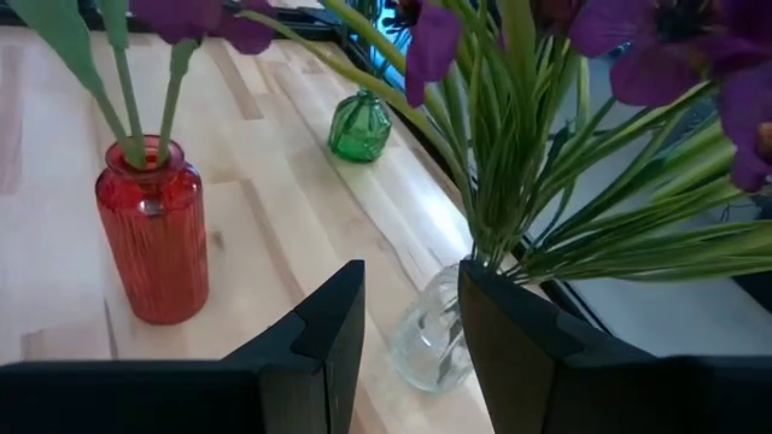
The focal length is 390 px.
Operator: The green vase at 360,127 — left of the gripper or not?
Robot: yes
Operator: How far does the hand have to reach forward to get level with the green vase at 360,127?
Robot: roughly 341 mm
